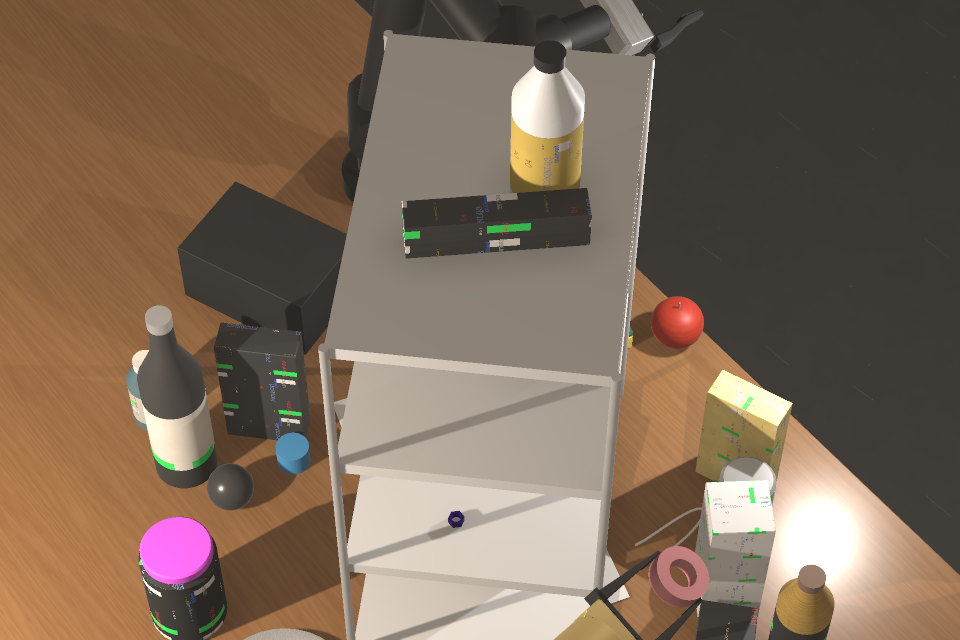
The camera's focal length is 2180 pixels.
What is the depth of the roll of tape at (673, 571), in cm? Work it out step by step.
Physical size: about 6.1 cm
Endpoints: (658, 556), (699, 597)
Size in pixels = sqrt((699 - 658)^2 + (597 - 556)^2) = 58 px
Distance = focal length * physical size / size in pixels = 2180 * 6.1 / 58 = 229.3 cm
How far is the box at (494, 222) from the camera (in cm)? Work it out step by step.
Physical size: about 18.0 cm
Endpoints: (403, 229), (591, 216)
Size in pixels = sqrt((591 - 403)^2 + (229 - 216)^2) = 188 px
Distance = focal length * physical size / size in pixels = 2180 * 18.0 / 188 = 208.7 cm
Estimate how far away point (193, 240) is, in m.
2.774
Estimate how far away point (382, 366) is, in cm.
227.2
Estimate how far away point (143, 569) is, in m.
2.449
